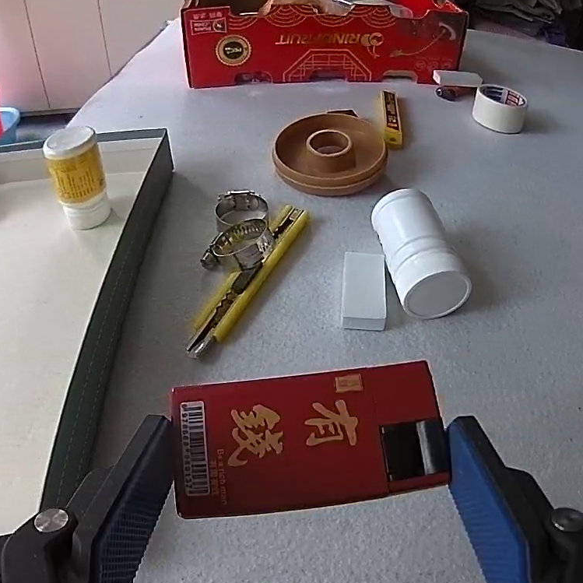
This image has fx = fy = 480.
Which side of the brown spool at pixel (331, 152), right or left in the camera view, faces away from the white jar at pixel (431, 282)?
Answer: Left
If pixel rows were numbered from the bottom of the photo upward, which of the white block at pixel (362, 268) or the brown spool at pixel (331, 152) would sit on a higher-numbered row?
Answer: The brown spool
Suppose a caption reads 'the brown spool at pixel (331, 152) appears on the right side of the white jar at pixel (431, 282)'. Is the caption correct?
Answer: No
